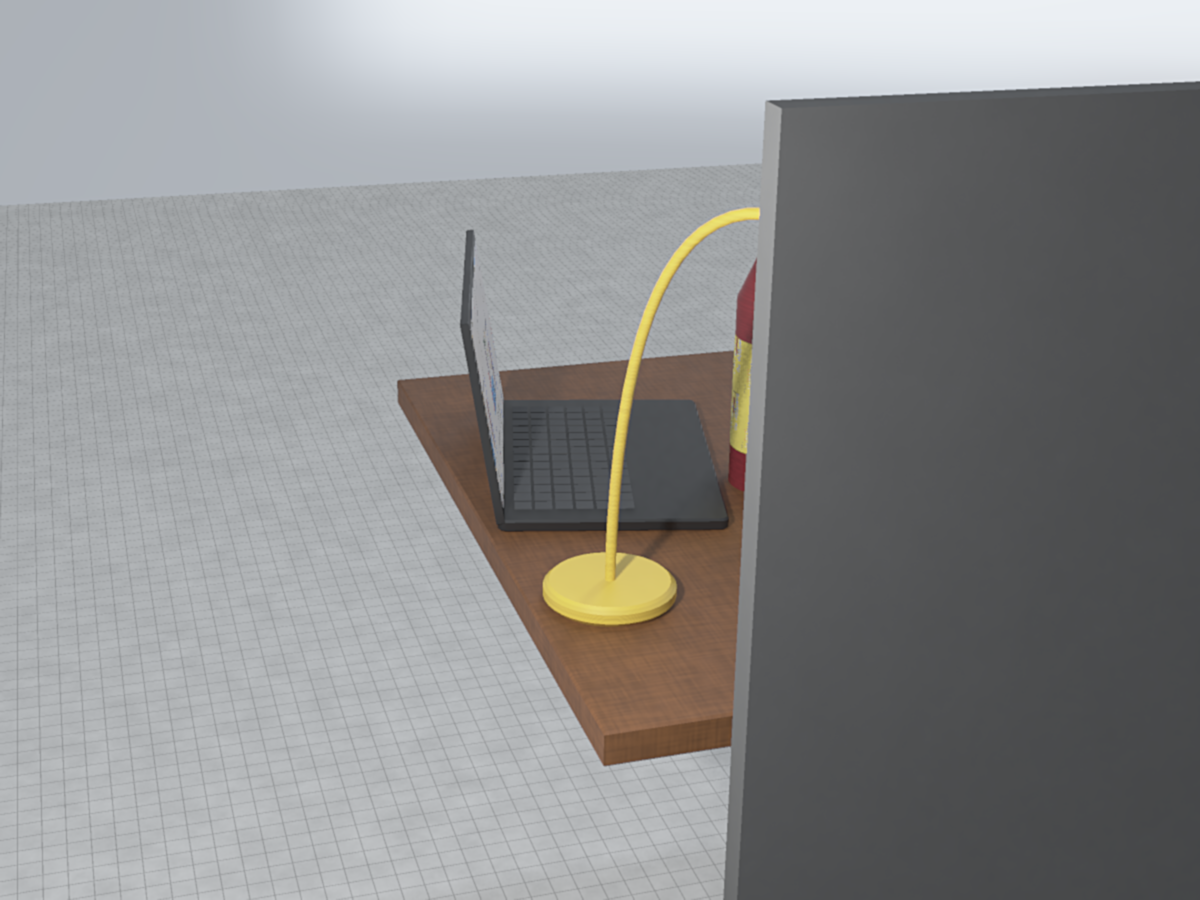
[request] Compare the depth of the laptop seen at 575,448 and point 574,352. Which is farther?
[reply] point 574,352
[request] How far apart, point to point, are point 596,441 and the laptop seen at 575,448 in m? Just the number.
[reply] 0.03
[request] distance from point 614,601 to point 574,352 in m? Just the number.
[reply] 2.94
